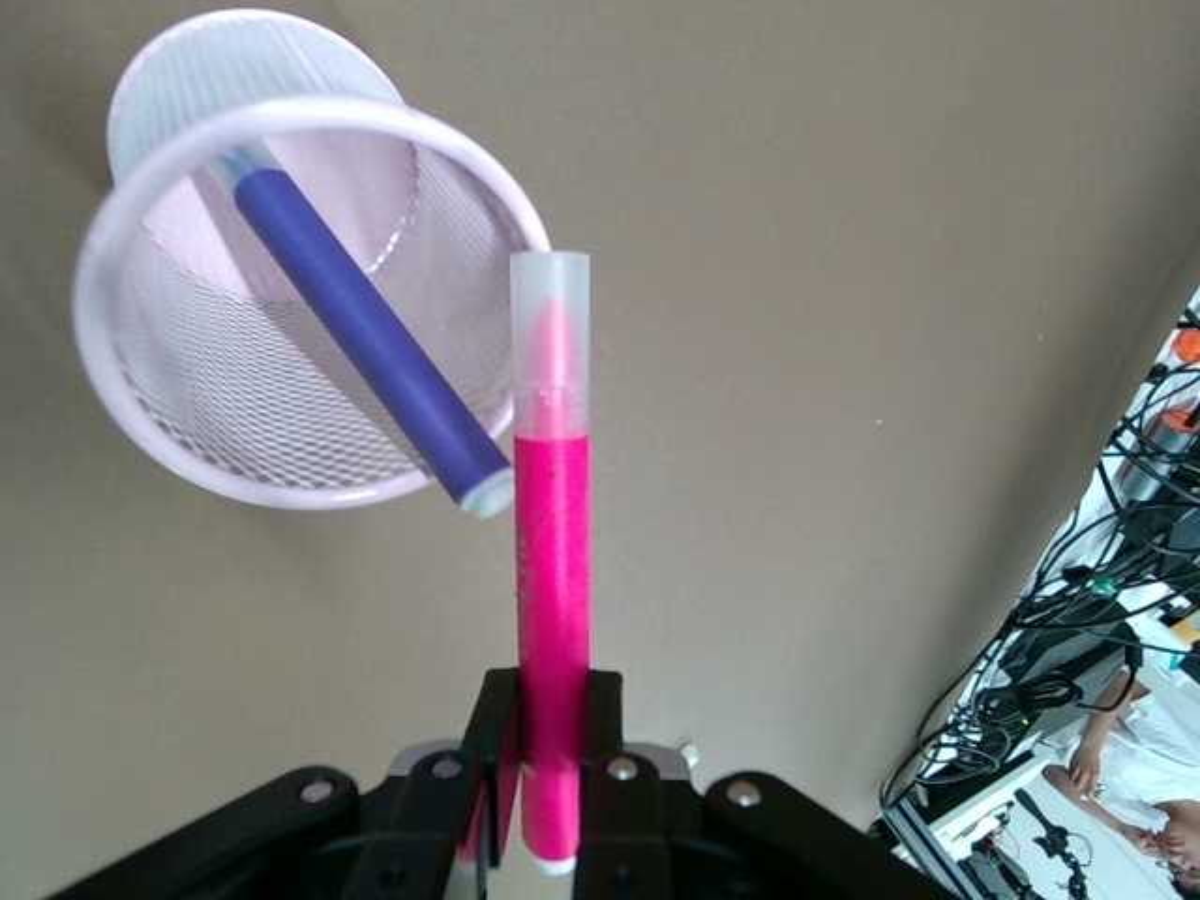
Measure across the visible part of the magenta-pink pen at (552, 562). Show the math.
True size ~ 1.4 cm
Edges: (517, 562), (590, 562)
Apparent size = 590 - 517 = 73 px
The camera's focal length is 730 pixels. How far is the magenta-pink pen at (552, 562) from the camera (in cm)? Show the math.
Depth = focal length * true size / apparent size = 730 * 1.4 / 73 = 14.0 cm
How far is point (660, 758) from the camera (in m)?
0.13
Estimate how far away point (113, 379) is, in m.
0.12
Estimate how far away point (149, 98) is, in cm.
16.7
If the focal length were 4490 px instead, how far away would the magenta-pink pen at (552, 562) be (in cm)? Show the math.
Depth = focal length * true size / apparent size = 4490 * 1.4 / 73 = 86.1 cm
